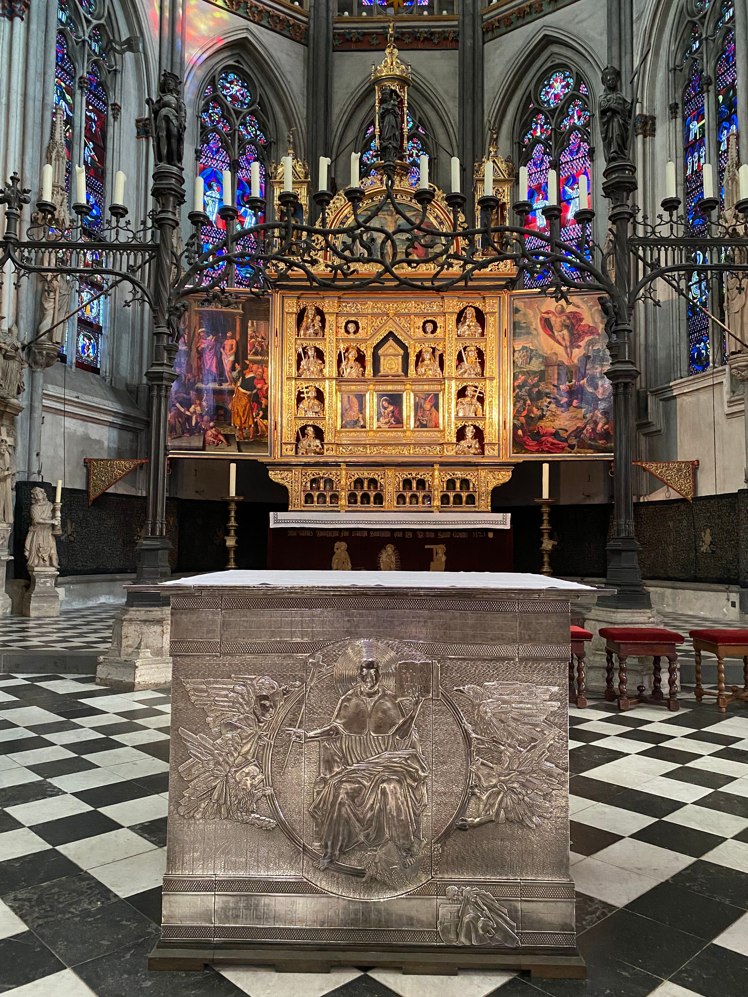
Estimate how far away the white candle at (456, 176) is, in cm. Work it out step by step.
Opposite edges: (455, 156), (455, 192)
Actual size: about 27.8 cm
Size in the image = 192 - 156 = 36 px
Focal length: about 720 px
Distance from the camera = focal length * actual size / size in the image = 720 * 27.8 / 36 = 556.0 cm
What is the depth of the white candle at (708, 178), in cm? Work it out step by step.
Opposite edges: (707, 162), (708, 198)
Actual size: about 27.0 cm
Size in the image = sqrt((708 - 707)^2 + (198 - 162)^2) = 36 px
Distance from the camera = focal length * actual size / size in the image = 720 * 27.0 / 36 = 540.0 cm
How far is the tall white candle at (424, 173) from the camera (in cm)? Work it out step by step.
Opposite edges: (423, 153), (423, 189)
Actual size: about 28.2 cm
Size in the image = 189 - 153 = 36 px
Distance from the camera = focal length * actual size / size in the image = 720 * 28.2 / 36 = 564.0 cm
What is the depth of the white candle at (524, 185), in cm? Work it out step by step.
Opposite edges: (523, 166), (523, 201)
Actual size: about 26.4 cm
Size in the image = 201 - 166 = 35 px
Distance from the camera = focal length * actual size / size in the image = 720 * 26.4 / 35 = 543.1 cm
